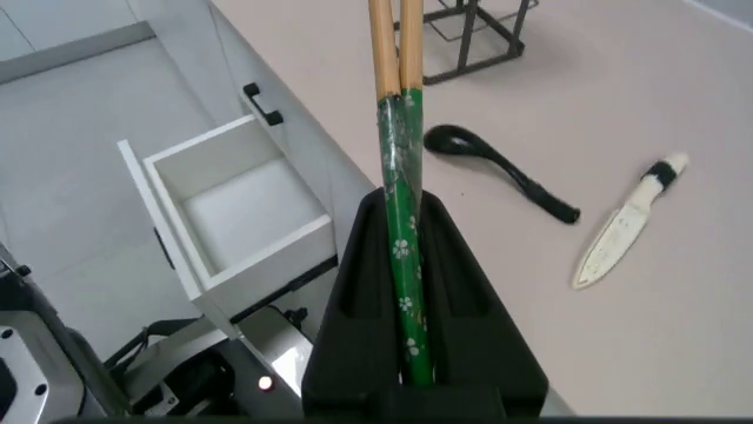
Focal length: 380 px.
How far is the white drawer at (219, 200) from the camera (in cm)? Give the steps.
Physical size ≈ 35.0 cm
Edge pixels: (180, 144), (281, 288)
Apparent size = √((281 − 180)² + (288 − 144)²) = 176 px
Distance from the camera = focal length × physical size ÷ apparent size = 380 × 35.0 ÷ 176 = 75.6 cm
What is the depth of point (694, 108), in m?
0.45
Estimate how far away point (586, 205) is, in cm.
36.5
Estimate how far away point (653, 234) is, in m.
0.35
